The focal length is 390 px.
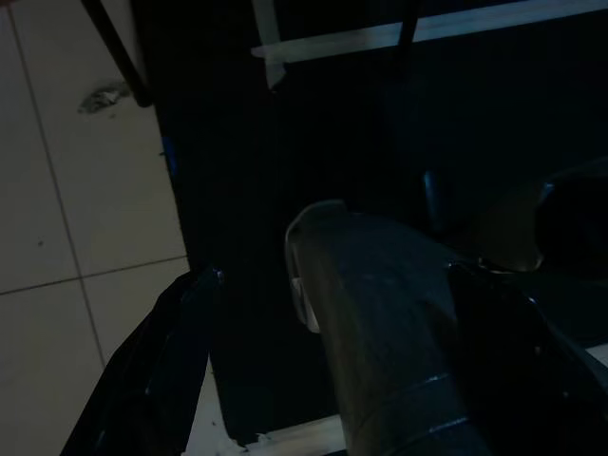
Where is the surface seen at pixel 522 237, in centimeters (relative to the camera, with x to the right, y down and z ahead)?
(21.0, 1.0, 37.3)

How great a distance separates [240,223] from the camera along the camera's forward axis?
0.556m

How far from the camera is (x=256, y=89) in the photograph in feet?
1.793

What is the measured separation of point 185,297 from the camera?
0.085 metres

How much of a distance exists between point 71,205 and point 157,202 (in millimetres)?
126

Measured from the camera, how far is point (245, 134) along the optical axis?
0.550 m

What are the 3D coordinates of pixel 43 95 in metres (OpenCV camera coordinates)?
(-0.374, -0.187, 0.544)

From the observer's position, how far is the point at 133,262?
56.9 centimetres

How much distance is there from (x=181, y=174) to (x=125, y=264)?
159mm

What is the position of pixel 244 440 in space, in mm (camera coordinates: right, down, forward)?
(-93, 318, 575)

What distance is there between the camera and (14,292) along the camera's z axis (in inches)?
22.31

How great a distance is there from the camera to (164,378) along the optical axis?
70 millimetres

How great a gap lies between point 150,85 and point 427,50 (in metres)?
0.402

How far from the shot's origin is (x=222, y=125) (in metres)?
0.547

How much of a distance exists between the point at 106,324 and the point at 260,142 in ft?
1.169

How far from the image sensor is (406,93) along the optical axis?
56.5 centimetres

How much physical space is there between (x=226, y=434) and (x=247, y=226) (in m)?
0.313

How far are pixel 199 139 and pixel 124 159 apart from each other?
114mm
